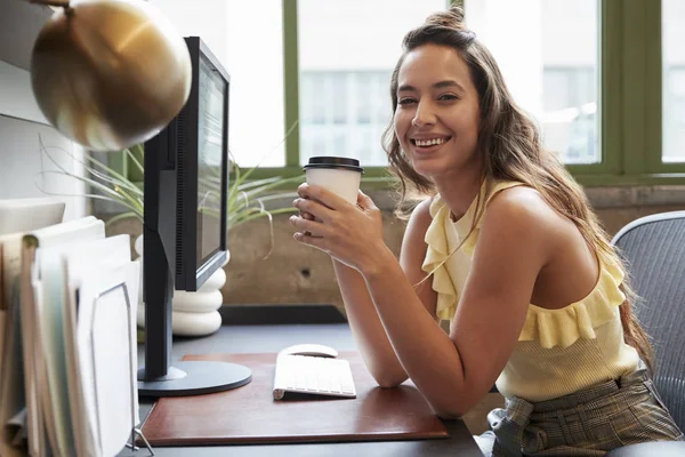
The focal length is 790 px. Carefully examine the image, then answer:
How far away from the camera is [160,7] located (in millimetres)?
2498

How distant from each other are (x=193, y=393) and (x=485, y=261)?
50 cm

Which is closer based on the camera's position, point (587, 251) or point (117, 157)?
point (587, 251)

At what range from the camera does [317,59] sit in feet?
8.38

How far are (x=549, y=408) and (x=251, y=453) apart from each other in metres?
0.62

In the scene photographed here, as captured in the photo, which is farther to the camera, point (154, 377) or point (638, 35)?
point (638, 35)

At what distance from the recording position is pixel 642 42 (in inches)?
99.1

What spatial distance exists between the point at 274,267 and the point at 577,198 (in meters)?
1.21

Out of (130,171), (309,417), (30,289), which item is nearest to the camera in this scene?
(30,289)

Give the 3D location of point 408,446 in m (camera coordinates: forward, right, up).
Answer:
(1.00, 0.08, -0.28)

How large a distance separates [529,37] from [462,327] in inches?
61.3

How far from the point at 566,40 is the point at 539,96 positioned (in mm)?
236

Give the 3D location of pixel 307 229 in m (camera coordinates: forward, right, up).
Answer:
(1.15, -0.05, 0.00)

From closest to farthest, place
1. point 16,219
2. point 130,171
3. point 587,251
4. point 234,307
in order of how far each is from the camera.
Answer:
point 16,219, point 587,251, point 234,307, point 130,171

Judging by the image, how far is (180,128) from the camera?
44.2 inches

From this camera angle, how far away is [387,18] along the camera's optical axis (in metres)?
2.56

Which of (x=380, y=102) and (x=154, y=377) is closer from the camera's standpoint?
(x=154, y=377)

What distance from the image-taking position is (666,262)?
5.05 feet

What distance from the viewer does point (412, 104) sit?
1.43m

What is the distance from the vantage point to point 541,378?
1390 mm

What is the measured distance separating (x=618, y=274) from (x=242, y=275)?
1.28 meters

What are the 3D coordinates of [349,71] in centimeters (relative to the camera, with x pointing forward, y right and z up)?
(257, 2, 51)

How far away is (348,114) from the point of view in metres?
2.61
